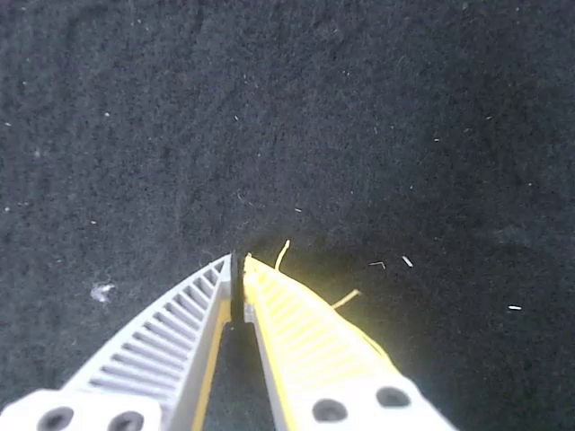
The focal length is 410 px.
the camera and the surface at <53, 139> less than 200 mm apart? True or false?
True

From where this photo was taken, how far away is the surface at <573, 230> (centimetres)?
It's 13.8 cm away.

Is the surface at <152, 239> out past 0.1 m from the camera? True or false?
True

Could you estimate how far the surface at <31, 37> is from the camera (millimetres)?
Approximately 132 mm.

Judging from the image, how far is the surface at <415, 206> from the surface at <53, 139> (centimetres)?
roughly 12.0 cm

